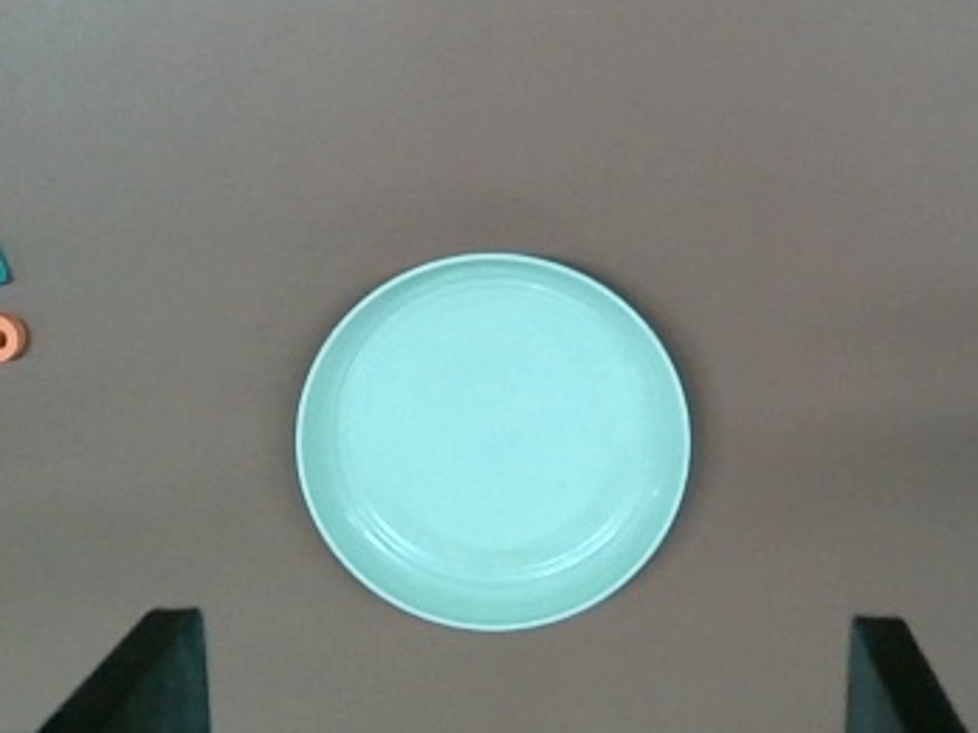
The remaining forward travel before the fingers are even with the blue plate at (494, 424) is 0.40 meters.
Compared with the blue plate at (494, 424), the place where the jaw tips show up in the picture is lower.
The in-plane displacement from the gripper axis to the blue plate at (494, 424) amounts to 0.05 meters to the left and 0.08 meters down.
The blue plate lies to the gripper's left.
